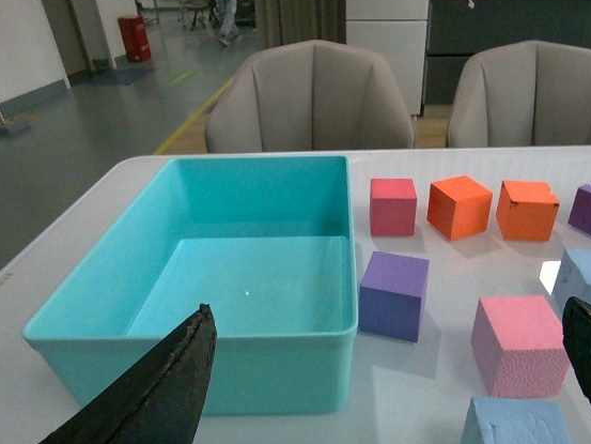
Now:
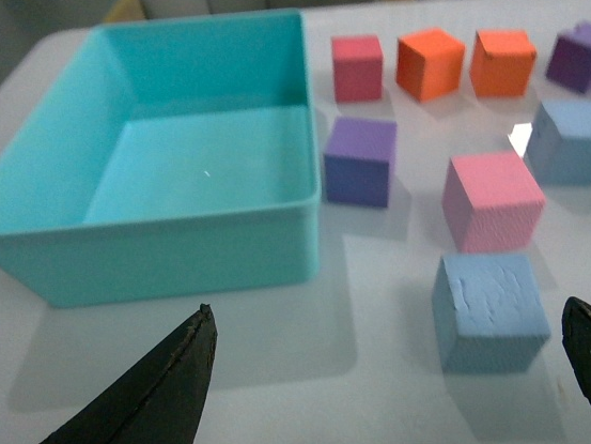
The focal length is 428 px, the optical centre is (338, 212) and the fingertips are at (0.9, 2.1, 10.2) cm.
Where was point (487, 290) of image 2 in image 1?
[519, 438]
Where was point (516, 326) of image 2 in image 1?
out of view
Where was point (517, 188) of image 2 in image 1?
[547, 334]
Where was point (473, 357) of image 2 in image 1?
out of view
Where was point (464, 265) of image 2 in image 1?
[494, 409]
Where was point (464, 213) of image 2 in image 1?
[494, 354]
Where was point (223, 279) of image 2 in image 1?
[254, 402]
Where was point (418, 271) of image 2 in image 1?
[447, 410]
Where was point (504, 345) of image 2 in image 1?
out of view
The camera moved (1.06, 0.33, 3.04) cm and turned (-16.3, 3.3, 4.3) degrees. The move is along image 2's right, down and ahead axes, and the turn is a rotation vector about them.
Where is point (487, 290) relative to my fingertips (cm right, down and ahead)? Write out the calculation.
In image 1: (519, 438)
Lens distortion: small
Corrected for the turn = (519, 438) rotated by (16.3, -3.3, -4.3) degrees = (486, 285)
Disparity in y = 285 - 290 = -5 px, too small to triangulate
Depth by eye: about 27.2 cm
Right of the camera = (x - centre x) * depth / focal length = (487 - 338) * 27.2 / 428 = 9.5 cm
Down from the camera = (y - centre y) * depth / focal length = (290 - 212) * 27.2 / 428 = 5.0 cm
Offset = (right, down, depth) - fingertips = (9.5, 5.0, 27.2) - (0.9, 2.1, 10.2) = (8.6, 2.9, 17.0) cm
Between the fingers? no
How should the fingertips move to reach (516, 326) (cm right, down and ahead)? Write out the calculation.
In image 1: out of view, so can't triangulate
Depth by eye: about 25.4 cm
Right of the camera = (x - centre x) * depth / focal length = (516 - 338) * 25.4 / 428 = 10.6 cm
Down from the camera = (y - centre y) * depth / focal length = (326 - 212) * 25.4 / 428 = 6.8 cm
Offset = (right, down, depth) - fingertips = (10.6, 6.8, 25.4) - (0.9, 2.1, 10.2) = (9.7, 4.7, 15.2) cm
Between the fingers? no
